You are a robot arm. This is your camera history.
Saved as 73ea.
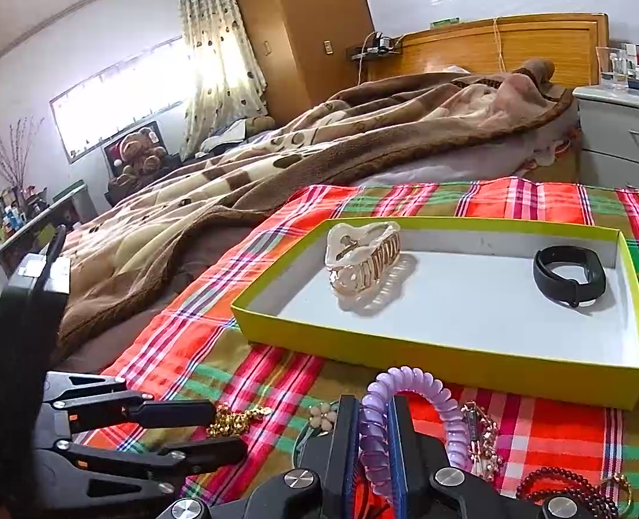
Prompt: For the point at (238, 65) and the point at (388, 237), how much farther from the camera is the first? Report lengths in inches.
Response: 82.6

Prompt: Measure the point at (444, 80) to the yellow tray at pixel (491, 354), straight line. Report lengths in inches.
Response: 56.1

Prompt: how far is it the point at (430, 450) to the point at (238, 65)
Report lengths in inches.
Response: 111.5

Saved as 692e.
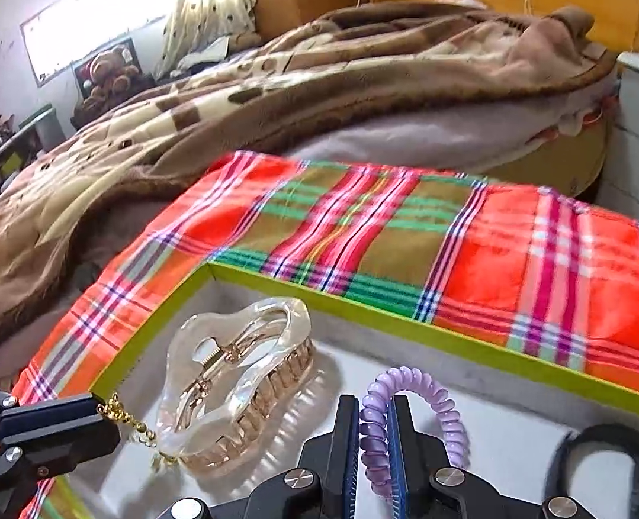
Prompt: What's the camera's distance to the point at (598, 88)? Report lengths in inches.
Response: 20.7

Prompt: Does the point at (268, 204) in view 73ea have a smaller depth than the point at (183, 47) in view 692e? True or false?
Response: true

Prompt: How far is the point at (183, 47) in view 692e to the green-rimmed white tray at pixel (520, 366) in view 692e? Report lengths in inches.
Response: 101.0

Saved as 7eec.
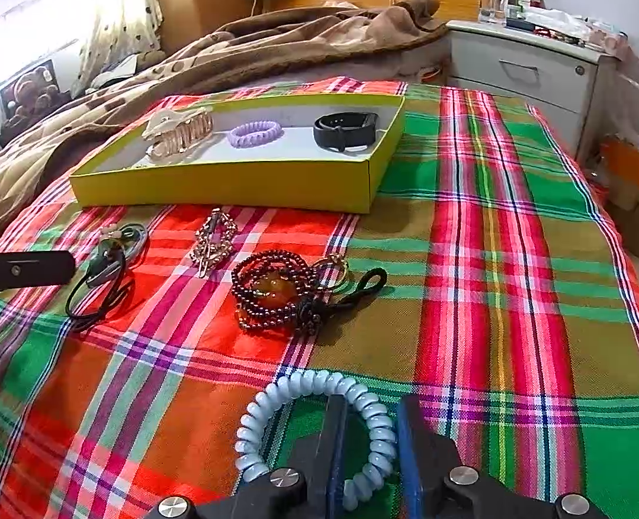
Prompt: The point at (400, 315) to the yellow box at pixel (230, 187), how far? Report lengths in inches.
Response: 5.4

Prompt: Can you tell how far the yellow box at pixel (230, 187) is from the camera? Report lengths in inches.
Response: 9.0

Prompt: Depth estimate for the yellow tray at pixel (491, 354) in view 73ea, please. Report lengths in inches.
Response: 6.2

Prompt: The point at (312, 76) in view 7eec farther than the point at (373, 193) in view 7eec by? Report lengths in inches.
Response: 19.4

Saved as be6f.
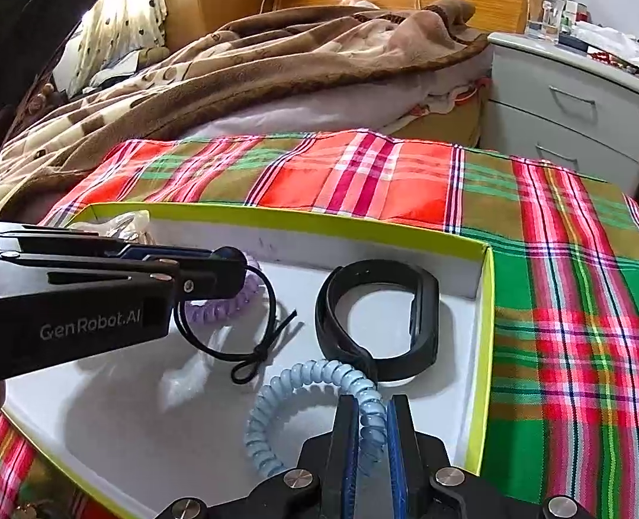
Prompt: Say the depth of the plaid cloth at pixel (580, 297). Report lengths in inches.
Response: 6.3

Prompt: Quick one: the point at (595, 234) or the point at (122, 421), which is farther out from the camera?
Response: point at (595, 234)

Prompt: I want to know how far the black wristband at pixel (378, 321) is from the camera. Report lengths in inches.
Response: 6.5

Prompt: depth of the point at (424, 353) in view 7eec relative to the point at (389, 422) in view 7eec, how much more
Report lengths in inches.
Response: 1.1

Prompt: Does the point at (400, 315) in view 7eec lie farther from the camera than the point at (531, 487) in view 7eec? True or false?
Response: true

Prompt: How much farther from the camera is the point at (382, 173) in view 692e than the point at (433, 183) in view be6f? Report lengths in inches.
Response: 2.3

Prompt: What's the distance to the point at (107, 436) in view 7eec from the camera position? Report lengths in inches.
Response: 4.8

